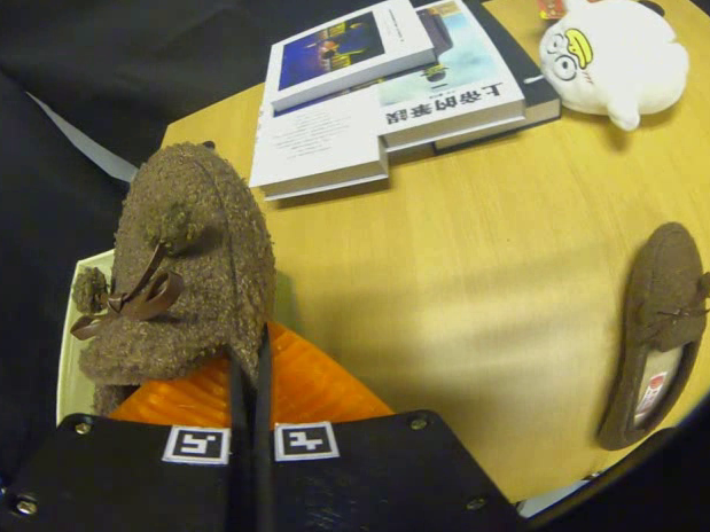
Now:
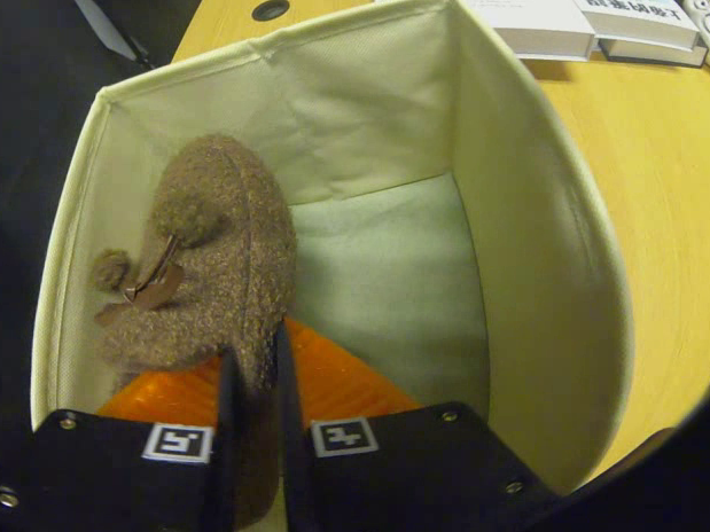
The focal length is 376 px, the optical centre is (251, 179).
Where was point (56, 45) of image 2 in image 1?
[66, 180]
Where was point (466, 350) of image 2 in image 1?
hidden
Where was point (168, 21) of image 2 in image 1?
[149, 149]
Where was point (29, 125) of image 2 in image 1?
[57, 245]
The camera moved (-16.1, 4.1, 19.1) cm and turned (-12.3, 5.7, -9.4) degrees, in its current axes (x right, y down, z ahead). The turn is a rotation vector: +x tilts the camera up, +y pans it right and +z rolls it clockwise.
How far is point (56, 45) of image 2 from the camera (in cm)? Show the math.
Match in image 1: (66, 180)
Lens distortion: too large to triangulate
Depth ≈ 65.2 cm
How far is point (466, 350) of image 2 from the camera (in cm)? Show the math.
Match in image 1: hidden, so can't triangulate
Depth ≈ 18.9 cm
